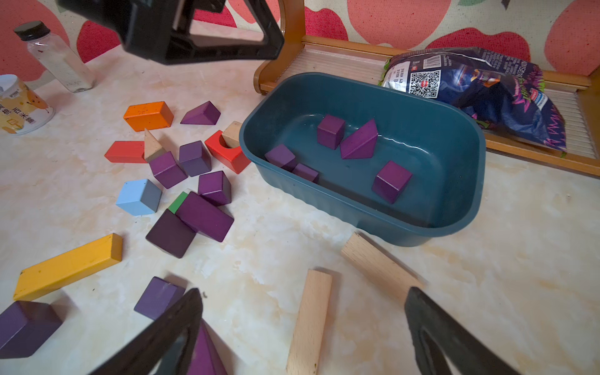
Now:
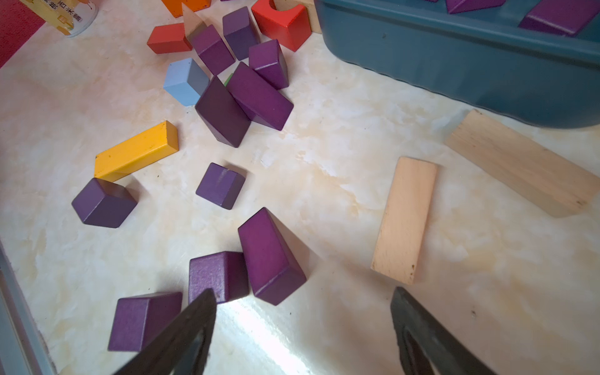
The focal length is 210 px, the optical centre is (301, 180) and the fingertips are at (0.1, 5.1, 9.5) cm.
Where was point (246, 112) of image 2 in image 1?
[192, 228]
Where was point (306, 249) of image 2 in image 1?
[235, 358]
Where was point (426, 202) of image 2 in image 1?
[324, 307]
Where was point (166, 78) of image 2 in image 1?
[120, 195]
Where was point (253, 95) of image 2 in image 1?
[199, 216]
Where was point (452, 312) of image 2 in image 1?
out of view
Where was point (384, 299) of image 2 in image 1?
out of view
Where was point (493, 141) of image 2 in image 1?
[366, 257]
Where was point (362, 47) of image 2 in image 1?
[283, 185]
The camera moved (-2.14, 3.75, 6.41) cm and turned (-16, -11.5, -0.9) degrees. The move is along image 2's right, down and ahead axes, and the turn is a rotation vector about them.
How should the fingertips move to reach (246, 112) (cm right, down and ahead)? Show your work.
In image 1: (192, 228)
Lens distortion: small, but non-square pixels can throw off triangulation
Depth by eye ≈ 19.2 cm
Right of the camera ≈ -5.0 cm
Down from the camera ≈ -5.8 cm
From the fingertips = (right, down, depth) − fingertips = (-5.0, -5.8, 19.2) − (0.1, 5.1, 9.5) = (-5.1, -10.9, 9.7) cm
Would closing now pinch that exact spot? no
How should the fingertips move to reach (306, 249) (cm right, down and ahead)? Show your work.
In image 1: (235, 358)
Lens distortion: small
Corrected for the turn = (235, 358) rotated by (16, 11.5, 0.9) degrees = (284, 270)
Parallax in x = 284 − 306 = -22 px
Pixels from centre = 284 − 301 = -17 px
Depth = (focal length × move right − pixels from centre × move ahead) ÷ parallax = (210 × (-2.14) − (-17) × 6.41) ÷ (-22) = (-449.4 − (-108.97)) ÷ (-22) = -340.43 ÷ (-22) = 15.5 cm
Right of the camera ≈ 0.4 cm
Down from the camera ≈ 4.8 cm
From the fingertips = (right, down, depth) − fingertips = (0.4, 4.8, 15.5) − (0.1, 5.1, 9.5) = (0.3, -0.3, 6.0) cm
Would closing now pinch that exact spot? no
